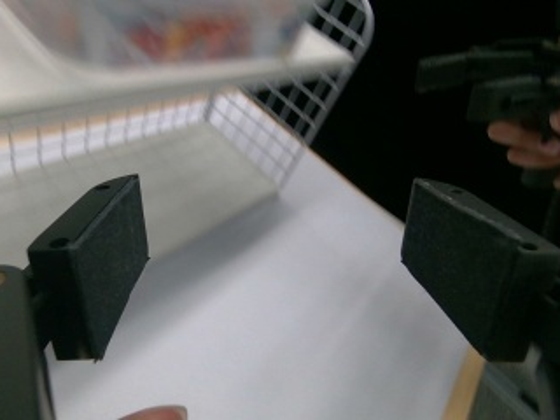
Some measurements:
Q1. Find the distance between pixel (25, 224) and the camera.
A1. Pixel (25, 224) has a depth from the camera of 32.2 cm.

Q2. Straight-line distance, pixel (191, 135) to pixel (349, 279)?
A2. Measured point to point, pixel (191, 135) and pixel (349, 279) are 28.0 cm apart.

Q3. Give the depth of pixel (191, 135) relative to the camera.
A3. Measured from the camera, pixel (191, 135) is 51.3 cm away.

